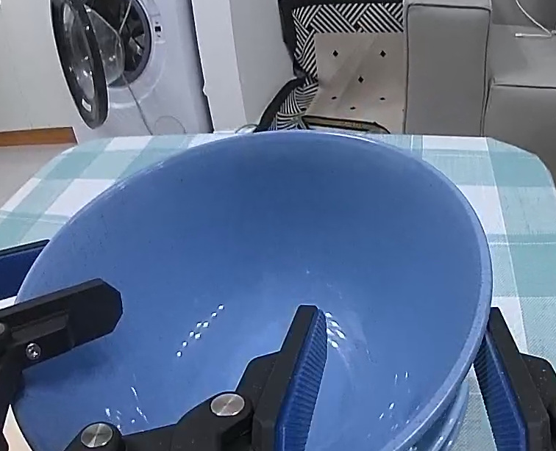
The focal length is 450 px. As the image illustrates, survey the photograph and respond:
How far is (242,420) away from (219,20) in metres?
1.338

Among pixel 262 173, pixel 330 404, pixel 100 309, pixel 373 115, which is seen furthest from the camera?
pixel 373 115

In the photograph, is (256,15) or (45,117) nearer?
(256,15)

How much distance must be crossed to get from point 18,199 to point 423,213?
23.79 inches

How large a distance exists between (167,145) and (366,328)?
49.3 centimetres

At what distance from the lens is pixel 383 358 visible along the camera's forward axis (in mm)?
164

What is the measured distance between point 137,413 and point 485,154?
444 millimetres

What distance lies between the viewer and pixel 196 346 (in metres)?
0.199

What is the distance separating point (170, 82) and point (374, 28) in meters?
0.805

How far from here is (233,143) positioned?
0.205m

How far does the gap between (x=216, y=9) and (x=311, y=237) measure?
4.014ft

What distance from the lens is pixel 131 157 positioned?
59.9 cm

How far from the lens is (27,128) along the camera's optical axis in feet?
6.283

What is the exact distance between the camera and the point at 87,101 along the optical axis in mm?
1388

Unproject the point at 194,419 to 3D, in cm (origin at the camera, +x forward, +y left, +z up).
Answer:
(8.2, 1.8, -3.7)

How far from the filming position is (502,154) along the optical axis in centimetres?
45.8

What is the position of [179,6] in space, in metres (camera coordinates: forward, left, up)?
(1.222, 0.329, 0.640)

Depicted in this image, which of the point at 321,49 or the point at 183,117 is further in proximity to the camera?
the point at 321,49

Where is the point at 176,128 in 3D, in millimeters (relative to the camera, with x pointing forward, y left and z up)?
(1481, 355, 317)

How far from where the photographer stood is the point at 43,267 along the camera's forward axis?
0.543ft

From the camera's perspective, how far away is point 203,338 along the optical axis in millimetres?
202

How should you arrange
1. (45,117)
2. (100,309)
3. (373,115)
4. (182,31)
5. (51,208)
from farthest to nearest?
(45,117)
(373,115)
(182,31)
(51,208)
(100,309)

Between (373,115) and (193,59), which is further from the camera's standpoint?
(373,115)
